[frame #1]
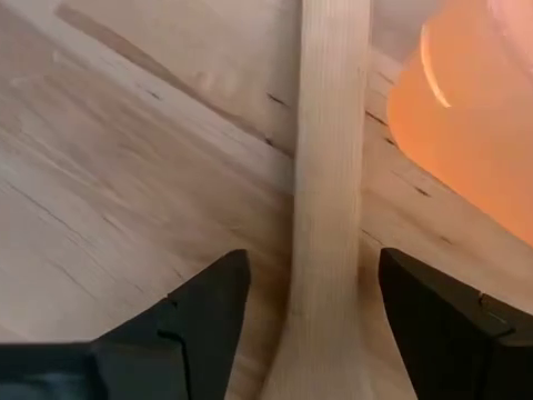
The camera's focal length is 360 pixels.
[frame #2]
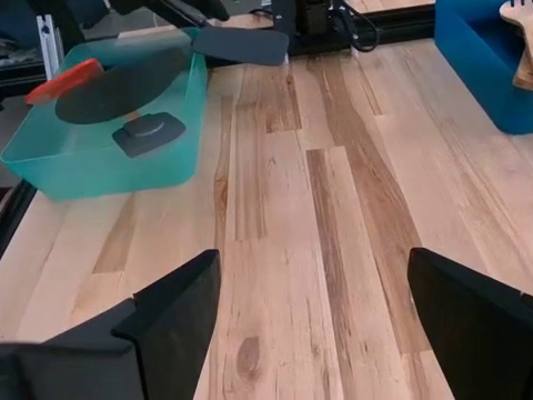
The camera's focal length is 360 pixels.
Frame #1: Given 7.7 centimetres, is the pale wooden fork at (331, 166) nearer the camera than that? no
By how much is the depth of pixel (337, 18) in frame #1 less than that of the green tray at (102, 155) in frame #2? 24.8 centimetres
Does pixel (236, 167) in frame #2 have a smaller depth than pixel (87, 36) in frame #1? no
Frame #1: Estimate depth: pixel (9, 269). about 11.1 centimetres
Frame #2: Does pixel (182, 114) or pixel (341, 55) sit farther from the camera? pixel (341, 55)
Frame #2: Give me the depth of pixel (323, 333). about 27.2 centimetres
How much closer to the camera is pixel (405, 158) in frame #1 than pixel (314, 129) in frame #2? 31.9 centimetres
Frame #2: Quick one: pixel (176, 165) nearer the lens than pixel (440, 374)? no
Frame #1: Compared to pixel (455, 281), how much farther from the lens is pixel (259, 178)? about 3.3 centimetres
